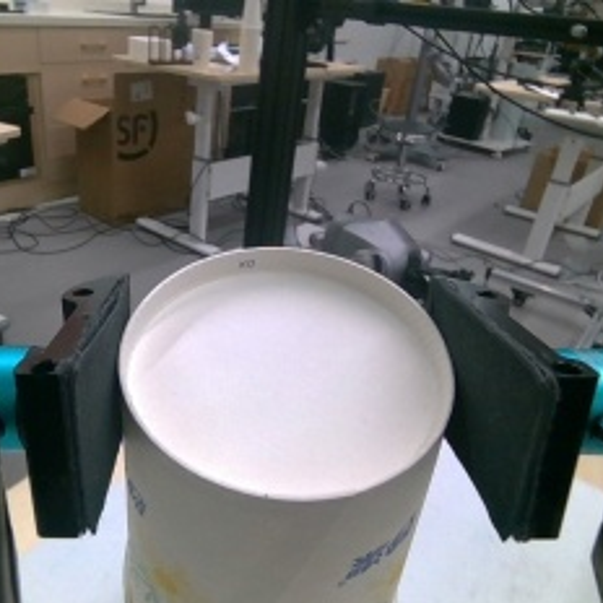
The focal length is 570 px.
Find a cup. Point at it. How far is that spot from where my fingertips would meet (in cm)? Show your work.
Where the fingertips would meet: pixel (276, 348), depth ≈ 11.4 cm
Cup: pixel (282, 378), depth ≈ 8.7 cm
Ahead = object depth − fingertip depth = 8.7 − 11.4 = -2.7 cm
Right of the fingertips ≈ -0.1 cm
Down from the fingertips ≈ 0.3 cm
Total distance = √(ahead² + right² + down²) = √((-2.7)² + (-0.1)² + 0.3²) = 2.7 cm
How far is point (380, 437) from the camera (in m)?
0.080
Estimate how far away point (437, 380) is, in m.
0.087
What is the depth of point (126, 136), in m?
2.426
